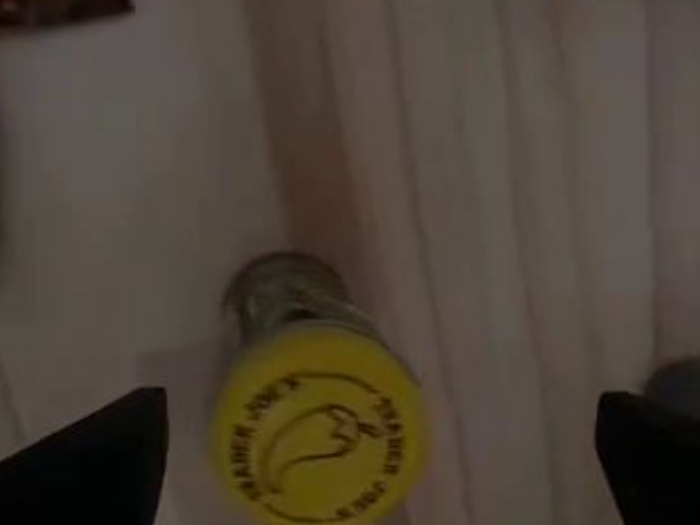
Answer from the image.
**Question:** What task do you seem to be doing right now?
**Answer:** I seem to be reaching toward an item on a wooden surface, perhaps to pick it up.

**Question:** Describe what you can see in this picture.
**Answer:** A jar with a yellow Trader Joe's lid showing a chili pepper drawing stands on a light wooden surface between two dark gripper fingers, with parts of other objects at the edges.

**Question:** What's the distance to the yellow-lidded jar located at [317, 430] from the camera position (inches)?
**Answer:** About 5.0 inches

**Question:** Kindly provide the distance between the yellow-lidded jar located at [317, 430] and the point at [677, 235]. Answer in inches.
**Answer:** About 7.8 inches

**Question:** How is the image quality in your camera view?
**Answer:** Dim and somewhat blurry.

